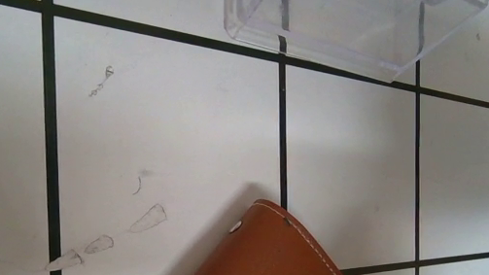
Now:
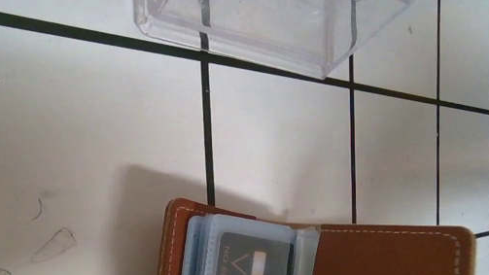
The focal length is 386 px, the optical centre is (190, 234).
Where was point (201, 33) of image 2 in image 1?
[281, 37]
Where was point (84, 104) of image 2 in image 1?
[179, 97]
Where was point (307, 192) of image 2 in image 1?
[372, 189]
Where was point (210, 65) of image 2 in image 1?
[287, 66]
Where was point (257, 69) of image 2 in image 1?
[328, 71]
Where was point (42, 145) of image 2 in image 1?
[144, 130]
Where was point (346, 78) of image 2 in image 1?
[413, 82]
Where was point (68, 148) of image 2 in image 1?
[165, 134]
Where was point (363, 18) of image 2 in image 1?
[431, 25]
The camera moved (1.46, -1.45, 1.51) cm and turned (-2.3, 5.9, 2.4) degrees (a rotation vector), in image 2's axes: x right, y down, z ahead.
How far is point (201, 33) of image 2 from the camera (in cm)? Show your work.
In image 1: (281, 37)
Lens distortion: small
Corrected for the turn = (281, 37) rotated by (2.3, -5.9, -2.4) degrees = (233, 18)
Disparity in x = 233 − 201 = 32 px
Pixels from centre = 233 − 190 = 43 px
Depth = (focal length × move right − pixels from centre × move ahead) ÷ disparity = (386 × 1.46 − 43 × 1.51) ÷ 32 = (563.56 − 64.93) ÷ 32 = 498.63 ÷ 32 = 15.6 cm
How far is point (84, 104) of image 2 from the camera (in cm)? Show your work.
In image 1: (179, 97)
Lens distortion: small
Corrected for the turn = (179, 97) rotated by (2.3, -5.9, -2.4) degrees = (132, 79)
Disparity in x = 132 − 84 = 48 px
Pixels from centre = 132 − 190 = -58 px
Depth = (focal length × move right − pixels from centre × move ahead) ÷ disparity = (386 × 1.46 − (-58) × 1.51) ÷ 48 = (563.56 − (-87.58)) ÷ 48 = 651.14 ÷ 48 = 13.6 cm
